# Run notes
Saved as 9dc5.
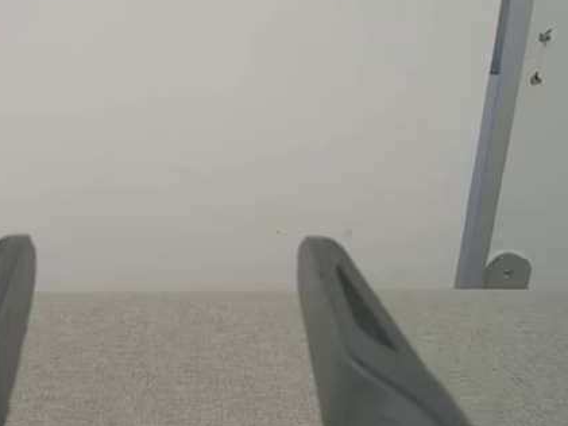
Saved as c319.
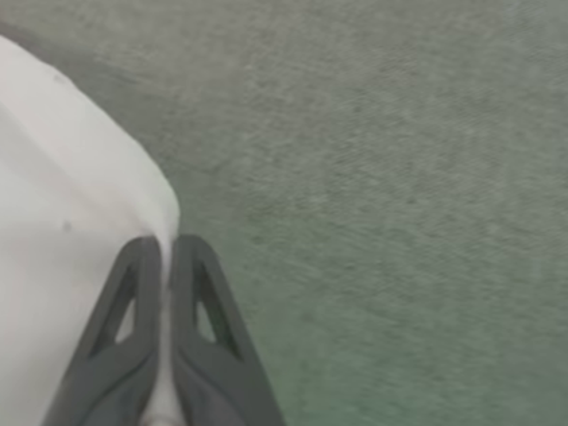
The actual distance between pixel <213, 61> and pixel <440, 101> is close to 5.9 centimetres.
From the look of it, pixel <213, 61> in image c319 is 16.9 centimetres from the camera.
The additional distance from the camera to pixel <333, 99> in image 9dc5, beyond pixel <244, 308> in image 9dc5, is 11.9 centimetres.
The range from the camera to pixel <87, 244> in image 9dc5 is 55.5 centimetres.
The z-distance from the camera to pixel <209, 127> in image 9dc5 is 52.6 centimetres.
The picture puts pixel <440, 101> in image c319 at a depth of 17.9 centimetres.
